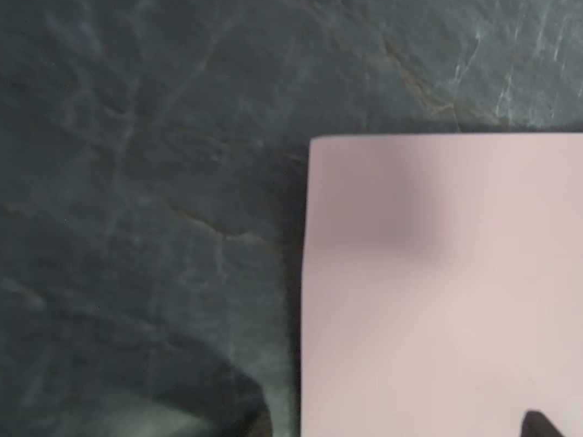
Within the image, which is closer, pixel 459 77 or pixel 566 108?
pixel 459 77

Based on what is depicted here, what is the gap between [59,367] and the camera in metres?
0.082

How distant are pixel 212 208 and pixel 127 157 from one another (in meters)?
0.018

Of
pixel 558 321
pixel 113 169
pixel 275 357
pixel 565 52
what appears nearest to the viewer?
pixel 113 169

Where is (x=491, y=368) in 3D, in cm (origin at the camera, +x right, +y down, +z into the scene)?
(8.6, 6.1, 14.2)

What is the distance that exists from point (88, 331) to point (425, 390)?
106mm

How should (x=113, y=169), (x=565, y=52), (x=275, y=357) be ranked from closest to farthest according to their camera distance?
(x=113, y=169)
(x=275, y=357)
(x=565, y=52)

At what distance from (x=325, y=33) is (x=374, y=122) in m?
0.024

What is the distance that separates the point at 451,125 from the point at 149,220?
88mm

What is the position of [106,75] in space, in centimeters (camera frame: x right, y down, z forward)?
(-3.1, -2.4, 7.7)

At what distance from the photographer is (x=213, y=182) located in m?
0.087

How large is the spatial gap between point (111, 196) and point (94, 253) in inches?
0.41

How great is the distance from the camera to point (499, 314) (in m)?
0.139

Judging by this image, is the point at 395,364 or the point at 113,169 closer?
the point at 113,169

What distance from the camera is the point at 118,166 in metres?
0.080

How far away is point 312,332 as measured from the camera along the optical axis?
10.3 centimetres

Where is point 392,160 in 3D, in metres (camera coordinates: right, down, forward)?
(0.030, -0.016, 0.104)

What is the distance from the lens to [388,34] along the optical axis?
0.097 meters

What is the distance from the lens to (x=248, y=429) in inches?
3.50

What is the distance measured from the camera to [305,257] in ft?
0.323

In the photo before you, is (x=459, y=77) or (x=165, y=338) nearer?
(x=165, y=338)

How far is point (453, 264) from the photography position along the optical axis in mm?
122
